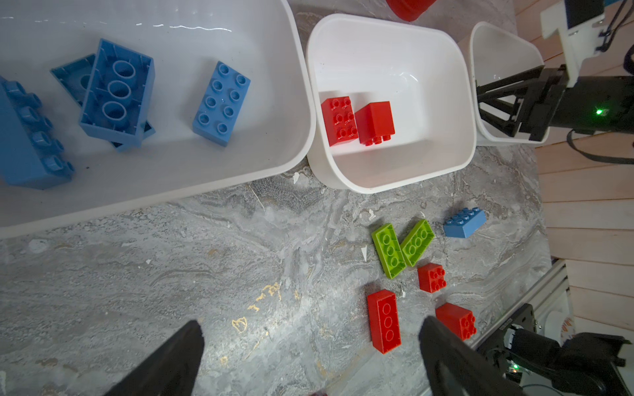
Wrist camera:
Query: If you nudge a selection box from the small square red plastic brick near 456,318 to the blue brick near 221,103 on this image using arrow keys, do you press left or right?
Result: left
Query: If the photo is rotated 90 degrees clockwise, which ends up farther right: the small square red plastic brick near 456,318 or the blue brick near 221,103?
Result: the blue brick
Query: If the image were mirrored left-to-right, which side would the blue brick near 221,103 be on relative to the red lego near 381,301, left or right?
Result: right
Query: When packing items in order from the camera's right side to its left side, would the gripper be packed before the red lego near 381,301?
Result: no
